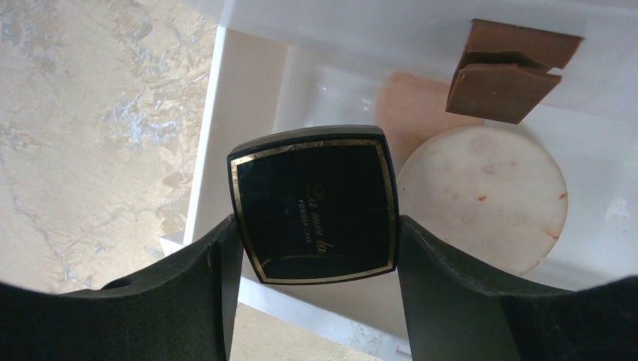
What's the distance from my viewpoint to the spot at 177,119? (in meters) About 0.253 m from the camera.
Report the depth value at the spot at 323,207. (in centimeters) 12.2 cm from the camera.
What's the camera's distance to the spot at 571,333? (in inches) That's 1.8 in.
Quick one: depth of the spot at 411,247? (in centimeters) 11.2 cm.
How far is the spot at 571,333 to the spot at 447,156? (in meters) ~0.151 m
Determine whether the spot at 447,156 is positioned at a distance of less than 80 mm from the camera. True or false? False
